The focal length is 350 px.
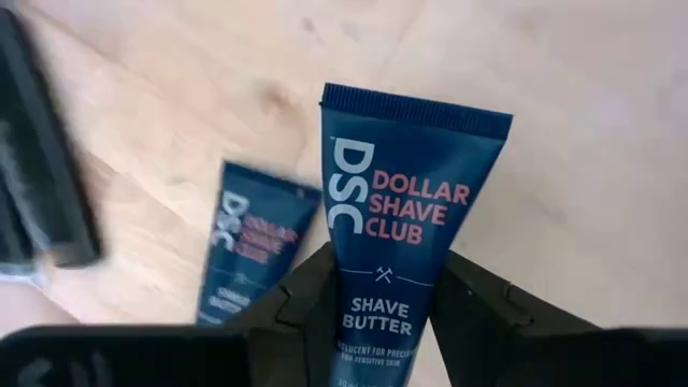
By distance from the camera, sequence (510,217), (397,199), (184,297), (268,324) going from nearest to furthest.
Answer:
(268,324)
(397,199)
(510,217)
(184,297)

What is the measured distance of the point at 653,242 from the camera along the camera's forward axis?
0.141 metres

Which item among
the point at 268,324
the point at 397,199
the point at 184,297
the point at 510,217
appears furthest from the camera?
the point at 184,297

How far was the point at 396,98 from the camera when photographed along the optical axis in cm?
7.6

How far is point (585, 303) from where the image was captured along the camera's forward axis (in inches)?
6.16

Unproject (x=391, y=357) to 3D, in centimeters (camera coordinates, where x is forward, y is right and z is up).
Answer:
(8.6, 1.3, -4.1)

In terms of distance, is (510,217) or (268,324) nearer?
(268,324)

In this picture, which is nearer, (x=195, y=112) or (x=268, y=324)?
(x=268, y=324)

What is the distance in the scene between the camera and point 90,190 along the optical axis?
0.724ft

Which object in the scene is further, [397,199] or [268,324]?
[397,199]

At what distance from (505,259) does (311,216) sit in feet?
0.318

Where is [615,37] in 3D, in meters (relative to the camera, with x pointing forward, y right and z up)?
(0.125, 0.102, 0.059)

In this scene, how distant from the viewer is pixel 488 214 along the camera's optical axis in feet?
0.519

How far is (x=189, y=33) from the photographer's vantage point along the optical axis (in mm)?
176

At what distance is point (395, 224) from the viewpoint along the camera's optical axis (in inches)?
3.13

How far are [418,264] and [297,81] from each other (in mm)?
119

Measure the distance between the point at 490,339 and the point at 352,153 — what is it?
0.047 metres

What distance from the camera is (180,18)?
0.175 m

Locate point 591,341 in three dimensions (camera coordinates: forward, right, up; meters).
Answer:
(0.040, 0.030, -0.017)

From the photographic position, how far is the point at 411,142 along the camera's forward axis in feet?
0.250

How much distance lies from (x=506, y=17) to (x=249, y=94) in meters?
0.122

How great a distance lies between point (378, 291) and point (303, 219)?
0.318 feet
